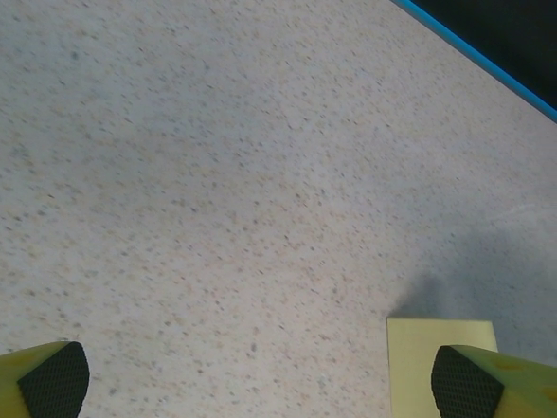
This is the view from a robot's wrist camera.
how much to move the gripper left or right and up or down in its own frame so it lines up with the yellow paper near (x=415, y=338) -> Right: 12.8 centimetres, down: 14.5 centimetres.
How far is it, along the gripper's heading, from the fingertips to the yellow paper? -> Approximately 16.1 centimetres.
